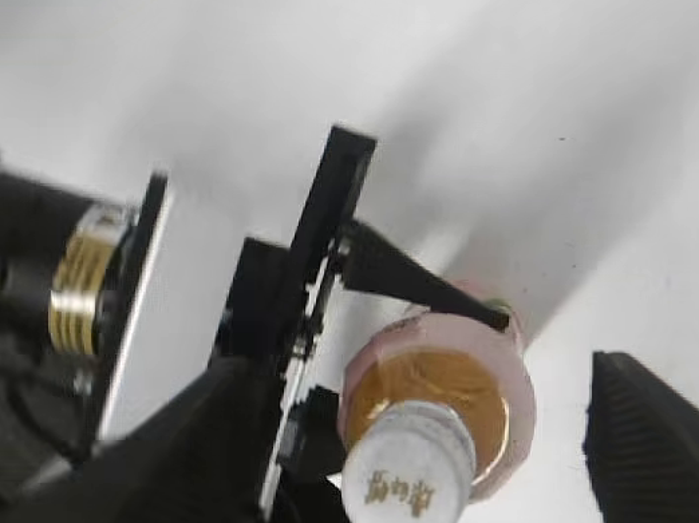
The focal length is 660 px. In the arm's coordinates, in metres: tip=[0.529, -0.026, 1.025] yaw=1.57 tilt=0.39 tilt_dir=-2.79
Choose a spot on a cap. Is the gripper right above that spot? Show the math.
Cap: at (406, 487)
Going straight down, the gripper lands at: (455, 331)
Gap right in the picture ≈ -0.008 m
Gap up in the picture ≈ -0.027 m
Picture right, in the arm's axes = (cos(yaw), sin(yaw)) = (cos(1.57), sin(1.57)) = (0.001, 1.000)
Picture up, in the arm's axes = (-sin(yaw), cos(yaw)) = (-1.000, 0.001)
Move = gap right · picture right + gap up · picture up = -0.008 · (0.001, 1.000) + (-0.027) · (-1.000, 0.001) = (0.027, -0.008) m
Goal = tip + move = (0.529, -0.026) + (0.027, -0.008) = (0.556, -0.034) m
Length of the move = √(0.027² + (-0.008)²) = 0.028 m
Lined up (within 0.02 m)? 0.028 ≥ 0.02, so no
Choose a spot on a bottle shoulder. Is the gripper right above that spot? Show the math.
Bottle shoulder: at (453, 389)
Going straight down, the gripper lands at: (455, 331)
Gap right in the picture ≈ 0.000 m
Gap up in the picture ≈ -0.014 m
Picture right, in the arm's axes = (cos(yaw), sin(yaw)) = (cos(1.57), sin(1.57)) = (0.001, 1.000)
Picture up, in the arm's axes = (-sin(yaw), cos(yaw)) = (-1.000, 0.001)
Move = gap right · picture right + gap up · picture up = 0.000 · (0.001, 1.000) + (-0.014) · (-1.000, 0.001) = (0.014, 0.000) m
Goal = tip + move = (0.529, -0.026) + (0.014, 0.000) = (0.543, -0.026) m
Length of the move = √(0.014² + 0.000²) = 0.014 m
Lined up (within 0.02 m)? 0.014 < 0.02, so yes
